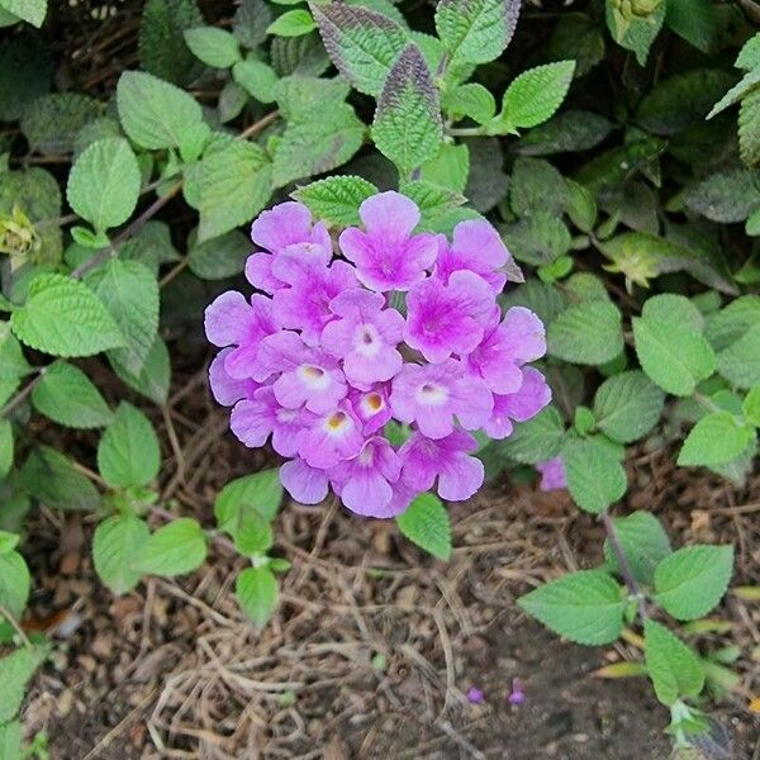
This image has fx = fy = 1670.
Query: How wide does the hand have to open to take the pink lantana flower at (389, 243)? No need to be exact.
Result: 11 mm
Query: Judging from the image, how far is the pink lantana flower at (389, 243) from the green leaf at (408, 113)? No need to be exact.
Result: 18 mm
